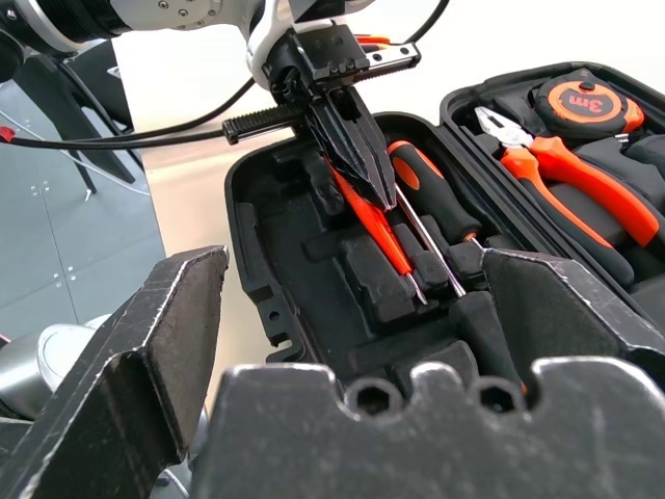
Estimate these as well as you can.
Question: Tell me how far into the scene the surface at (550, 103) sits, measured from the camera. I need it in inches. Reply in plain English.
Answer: The z-distance from the camera to the surface at (550, 103) is 11 inches.

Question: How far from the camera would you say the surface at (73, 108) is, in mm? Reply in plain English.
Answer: The estimated depth of the surface at (73, 108) from the camera is 917 millimeters.

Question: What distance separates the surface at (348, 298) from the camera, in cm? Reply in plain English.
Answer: The range from the camera to the surface at (348, 298) is 22 centimeters.

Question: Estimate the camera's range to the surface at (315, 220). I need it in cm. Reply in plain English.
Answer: The surface at (315, 220) is at a depth of 25 centimeters.

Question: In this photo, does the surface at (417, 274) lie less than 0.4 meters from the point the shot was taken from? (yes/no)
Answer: yes

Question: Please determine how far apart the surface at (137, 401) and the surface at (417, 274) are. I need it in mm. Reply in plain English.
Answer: The surface at (417, 274) lies at a distance from the surface at (137, 401) of about 162 millimeters.

